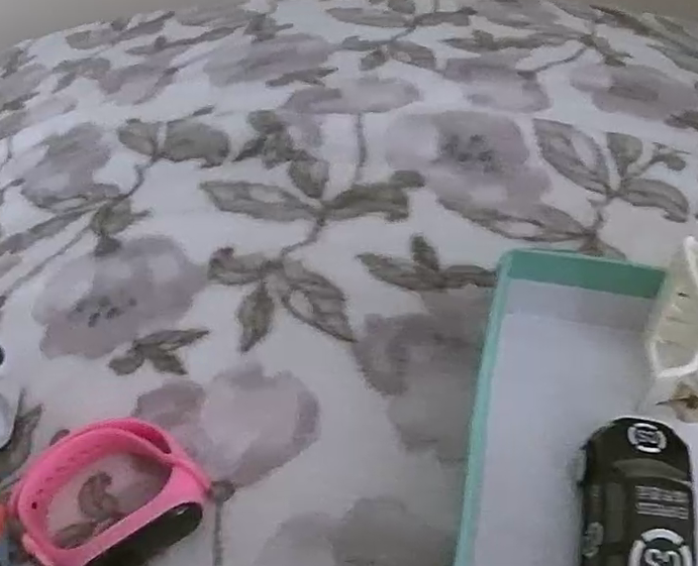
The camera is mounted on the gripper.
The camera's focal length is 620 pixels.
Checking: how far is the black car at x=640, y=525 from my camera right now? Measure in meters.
0.137 meters

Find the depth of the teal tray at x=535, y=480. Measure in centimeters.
17.7 centimeters

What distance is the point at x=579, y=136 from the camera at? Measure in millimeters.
279 millimeters

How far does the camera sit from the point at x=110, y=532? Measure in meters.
0.162 meters

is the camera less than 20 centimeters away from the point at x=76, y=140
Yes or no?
no

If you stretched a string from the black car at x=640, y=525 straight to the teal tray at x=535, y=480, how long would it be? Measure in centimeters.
4.4 centimeters

